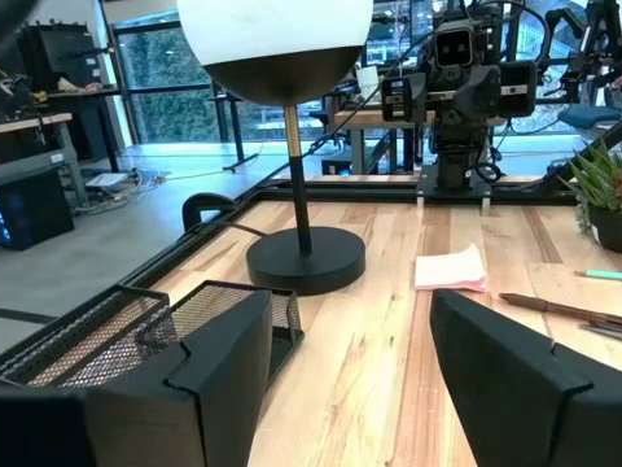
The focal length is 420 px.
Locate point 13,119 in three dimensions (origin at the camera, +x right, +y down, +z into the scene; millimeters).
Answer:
(-2195, -836, 3104)

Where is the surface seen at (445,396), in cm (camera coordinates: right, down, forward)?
(10.2, 12.4, 31.5)

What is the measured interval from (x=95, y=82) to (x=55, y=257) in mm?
2271

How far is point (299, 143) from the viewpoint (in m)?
0.48

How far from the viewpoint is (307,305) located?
44.8 cm

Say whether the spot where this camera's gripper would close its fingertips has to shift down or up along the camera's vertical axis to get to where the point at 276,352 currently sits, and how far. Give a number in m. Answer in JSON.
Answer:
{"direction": "down", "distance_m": 0.087}

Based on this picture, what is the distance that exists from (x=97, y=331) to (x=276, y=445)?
0.837 feet

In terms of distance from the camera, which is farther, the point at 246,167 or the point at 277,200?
the point at 246,167

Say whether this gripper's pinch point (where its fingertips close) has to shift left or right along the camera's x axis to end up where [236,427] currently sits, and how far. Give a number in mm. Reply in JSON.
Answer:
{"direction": "left", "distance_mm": 25}

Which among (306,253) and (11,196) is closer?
(306,253)

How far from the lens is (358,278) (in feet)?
1.61

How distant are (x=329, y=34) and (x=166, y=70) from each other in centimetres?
479.4

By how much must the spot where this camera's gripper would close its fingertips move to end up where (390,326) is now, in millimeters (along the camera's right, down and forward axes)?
(65, 69, 293)

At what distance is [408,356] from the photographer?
361 millimetres

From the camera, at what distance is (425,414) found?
30.1 cm

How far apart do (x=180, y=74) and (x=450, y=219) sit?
4.65m

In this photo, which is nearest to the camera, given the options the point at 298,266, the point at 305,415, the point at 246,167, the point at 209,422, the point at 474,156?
the point at 209,422

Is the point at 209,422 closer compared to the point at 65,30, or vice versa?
the point at 209,422

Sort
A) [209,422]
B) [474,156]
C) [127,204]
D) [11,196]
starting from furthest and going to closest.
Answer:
[127,204] > [11,196] > [474,156] > [209,422]

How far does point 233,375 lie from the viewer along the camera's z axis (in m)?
0.07

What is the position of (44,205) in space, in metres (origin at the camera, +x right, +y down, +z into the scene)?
(-1.994, -0.208, 3.147)

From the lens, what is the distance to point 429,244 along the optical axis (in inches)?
21.90

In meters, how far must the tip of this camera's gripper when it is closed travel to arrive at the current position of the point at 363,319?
0.32

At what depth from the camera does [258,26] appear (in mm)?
392

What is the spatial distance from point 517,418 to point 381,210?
24.61 inches

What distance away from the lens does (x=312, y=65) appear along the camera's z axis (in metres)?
0.41

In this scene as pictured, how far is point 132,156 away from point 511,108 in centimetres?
510.9
